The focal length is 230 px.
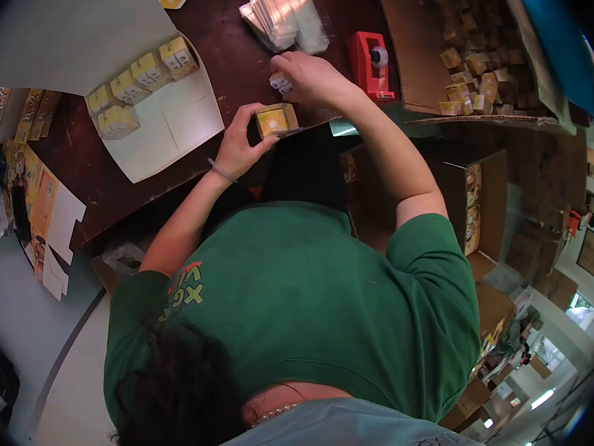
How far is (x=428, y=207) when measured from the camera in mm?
313

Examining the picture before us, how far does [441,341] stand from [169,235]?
0.400m

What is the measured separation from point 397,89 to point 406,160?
0.251 metres

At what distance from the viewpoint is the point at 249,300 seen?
0.686 ft

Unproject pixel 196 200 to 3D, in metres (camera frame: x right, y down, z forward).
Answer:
(-0.168, -0.037, 0.355)

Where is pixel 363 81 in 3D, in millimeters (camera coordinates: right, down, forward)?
(131, -270, 366)

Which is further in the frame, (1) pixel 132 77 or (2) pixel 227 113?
(2) pixel 227 113

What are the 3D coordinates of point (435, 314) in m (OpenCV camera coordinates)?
(0.133, 0.087, 0.177)

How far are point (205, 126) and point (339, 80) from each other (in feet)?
0.795

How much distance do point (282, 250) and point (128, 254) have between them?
58.0 cm

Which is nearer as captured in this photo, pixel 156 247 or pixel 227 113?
pixel 156 247

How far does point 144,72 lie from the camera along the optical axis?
0.244 metres

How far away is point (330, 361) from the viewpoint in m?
0.167

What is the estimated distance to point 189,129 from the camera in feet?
1.169

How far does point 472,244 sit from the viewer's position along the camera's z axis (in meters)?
0.662

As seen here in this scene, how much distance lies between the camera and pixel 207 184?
14.05 inches

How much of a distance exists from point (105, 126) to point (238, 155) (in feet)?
0.804

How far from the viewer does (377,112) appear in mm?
286

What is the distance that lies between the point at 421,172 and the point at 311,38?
0.990ft

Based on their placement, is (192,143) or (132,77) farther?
(192,143)

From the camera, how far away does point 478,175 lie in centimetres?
56.1
